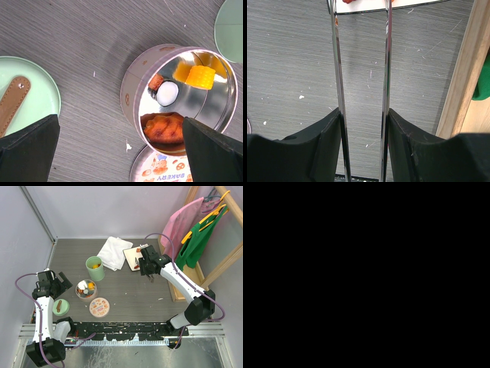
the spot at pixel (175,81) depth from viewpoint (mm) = 302
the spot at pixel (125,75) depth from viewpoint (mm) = 274
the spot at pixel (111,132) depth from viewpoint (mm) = 295
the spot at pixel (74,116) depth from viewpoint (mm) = 272
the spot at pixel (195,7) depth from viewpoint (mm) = 283
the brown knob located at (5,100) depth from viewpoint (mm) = 212
